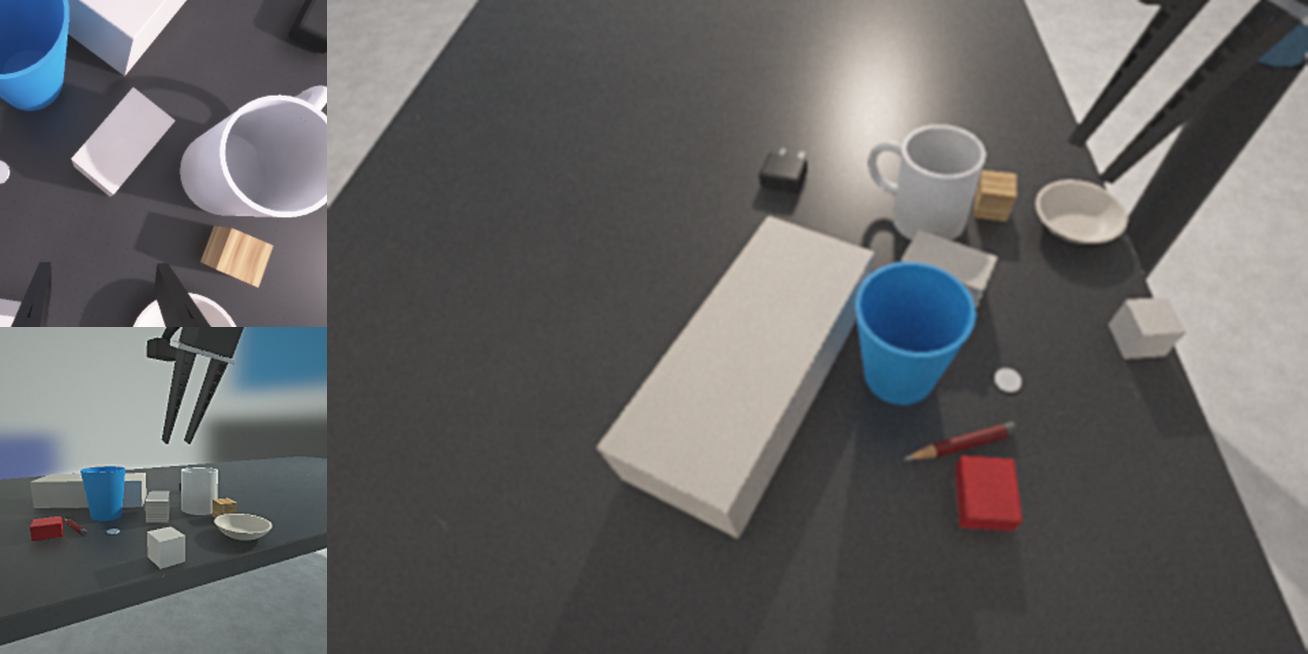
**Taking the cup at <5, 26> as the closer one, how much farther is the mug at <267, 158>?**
about 62 mm

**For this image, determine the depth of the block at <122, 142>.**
about 231 mm

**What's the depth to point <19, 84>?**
about 181 mm

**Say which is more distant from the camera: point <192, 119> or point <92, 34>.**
point <192, 119>

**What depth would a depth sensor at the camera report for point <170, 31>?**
about 301 mm

